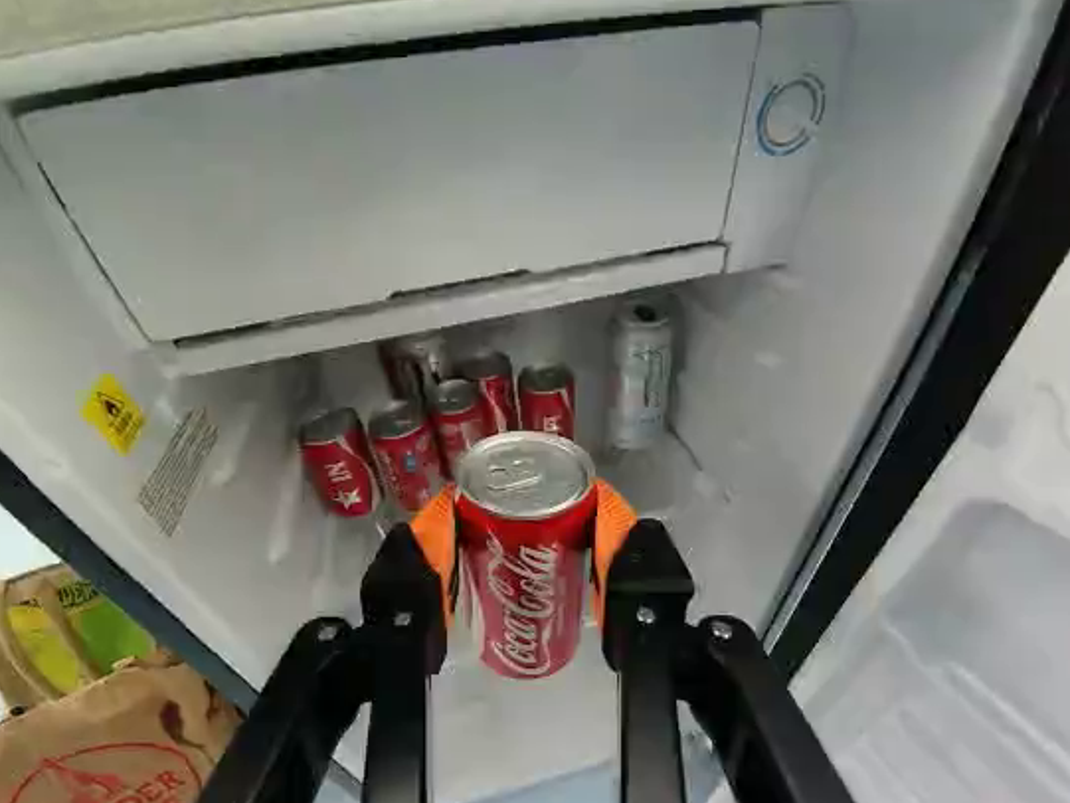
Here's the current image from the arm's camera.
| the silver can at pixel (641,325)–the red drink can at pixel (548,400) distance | 109 mm |
